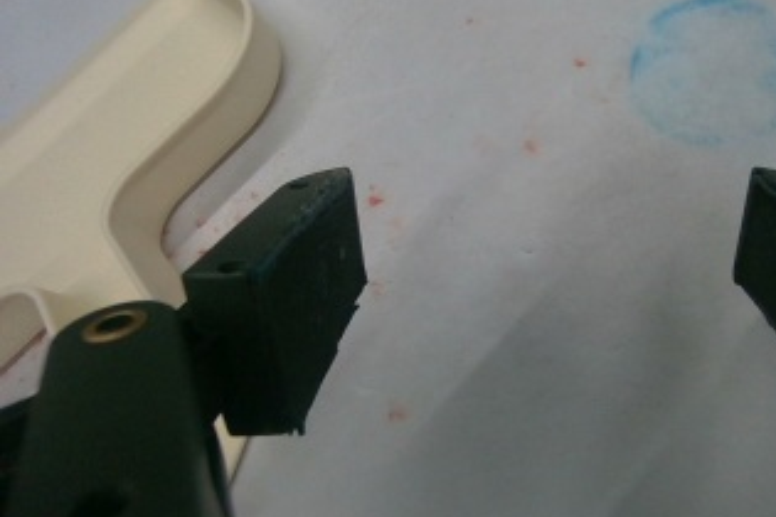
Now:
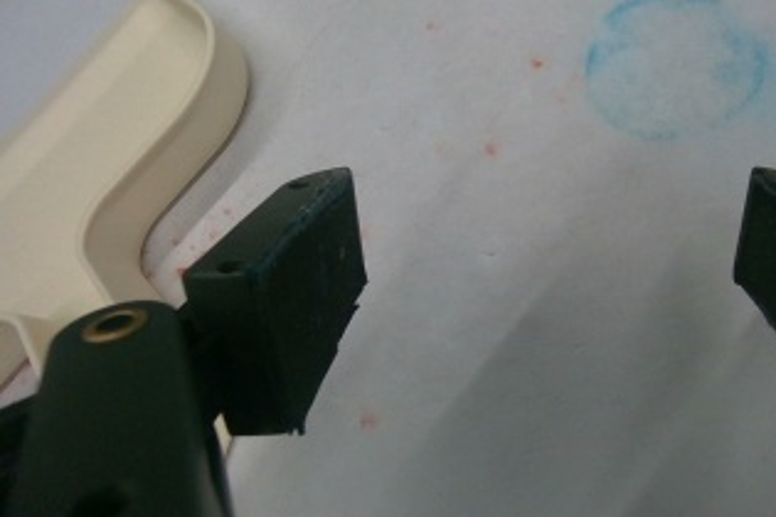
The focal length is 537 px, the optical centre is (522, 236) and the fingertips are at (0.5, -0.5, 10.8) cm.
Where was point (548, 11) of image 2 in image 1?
[591, 12]
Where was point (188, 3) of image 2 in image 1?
out of view
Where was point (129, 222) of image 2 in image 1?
[152, 202]
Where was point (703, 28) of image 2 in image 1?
[749, 37]
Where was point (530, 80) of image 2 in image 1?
[572, 79]
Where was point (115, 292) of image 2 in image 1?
[138, 269]
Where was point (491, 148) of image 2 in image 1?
[531, 145]
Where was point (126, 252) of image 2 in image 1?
[148, 231]
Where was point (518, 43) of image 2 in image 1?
[561, 42]
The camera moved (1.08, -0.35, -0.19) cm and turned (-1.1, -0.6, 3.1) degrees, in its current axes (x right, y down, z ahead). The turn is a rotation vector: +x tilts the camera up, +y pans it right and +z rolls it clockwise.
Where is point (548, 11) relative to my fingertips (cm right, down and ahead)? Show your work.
In image 1: (591, 12)
Lens distortion: small
Without the rotation = (591, 12) rotated by (1.1, 0.6, -3.1) degrees = (585, -4)
Disparity in x = 585 - 548 = 37 px
Pixels from centre = 585 - 522 = 63 px
Depth = (focal length * move right - pixels from centre * move ahead) / disparity = (537 * 1.08 - 63 * (-0.19)) / 37 = (579.96 - (-11.97)) / 37 = 591.93 / 37 = 16.0 cm
Right of the camera = (x - centre x) * depth / focal length = (548 - 522) * 16.0 / 537 = 0.8 cm
Down from the camera = (y - centre y) * depth / focal length = (11 - 236) * 16.0 / 537 = -6.7 cm
From the fingertips = (right, down, depth) - fingertips = (0.8, -6.7, 16.0) - (0.5, -0.5, 10.8) = (0.3, -6.2, 5.2) cm
Between the fingers? no
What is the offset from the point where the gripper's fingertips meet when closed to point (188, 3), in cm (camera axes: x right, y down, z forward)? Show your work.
In image 1: out of view, so can't triangulate
Estimated depth ~ 17.8 cm
Right of the camera = (x - centre x) * depth / focal length = (188 - 522) * 17.8 / 537 = -11.1 cm
Down from the camera = (y - centre y) * depth / focal length = (3 - 236) * 17.8 / 537 = -7.7 cm
From the fingertips = (right, down, depth) - fingertips = (-11.1, -7.7, 17.8) - (0.5, -0.5, 10.8) = (-11.6, -7.2, 7.0) cm
Between the fingers? no
